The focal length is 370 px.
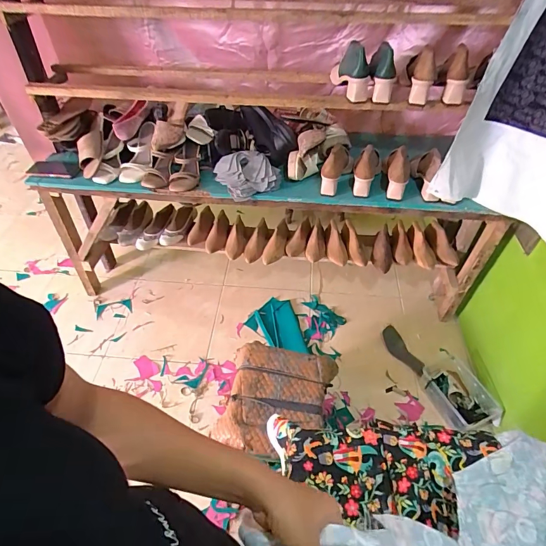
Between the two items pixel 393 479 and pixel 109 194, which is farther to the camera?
pixel 109 194

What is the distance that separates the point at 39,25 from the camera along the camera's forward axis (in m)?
1.196

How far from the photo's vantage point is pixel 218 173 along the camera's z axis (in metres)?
1.169

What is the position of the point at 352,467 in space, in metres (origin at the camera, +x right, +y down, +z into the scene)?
(0.115, 0.281, 0.536)

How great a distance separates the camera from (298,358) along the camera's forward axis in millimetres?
1183

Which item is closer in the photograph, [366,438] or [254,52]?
[366,438]

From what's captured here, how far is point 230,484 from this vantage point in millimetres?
360

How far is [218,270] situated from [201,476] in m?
1.477

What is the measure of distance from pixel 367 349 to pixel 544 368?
589 mm

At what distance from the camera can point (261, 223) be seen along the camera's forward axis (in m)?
1.564

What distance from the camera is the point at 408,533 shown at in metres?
0.430

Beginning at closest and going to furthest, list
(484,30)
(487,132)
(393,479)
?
(393,479) → (487,132) → (484,30)

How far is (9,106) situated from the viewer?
122.3 centimetres

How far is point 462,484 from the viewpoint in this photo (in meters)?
0.496

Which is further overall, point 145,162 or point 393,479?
point 145,162

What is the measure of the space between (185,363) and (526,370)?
3.965 ft

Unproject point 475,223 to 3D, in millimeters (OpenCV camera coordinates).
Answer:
(771, -187, 1410)

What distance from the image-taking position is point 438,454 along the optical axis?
1.809ft

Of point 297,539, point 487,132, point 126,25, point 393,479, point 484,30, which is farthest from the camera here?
point 126,25

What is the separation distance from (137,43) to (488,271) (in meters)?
1.506

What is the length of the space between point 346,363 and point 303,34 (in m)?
1.176

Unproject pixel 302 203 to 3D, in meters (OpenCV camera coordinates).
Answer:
(0.093, -0.221, 1.167)

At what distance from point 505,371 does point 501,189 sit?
636mm
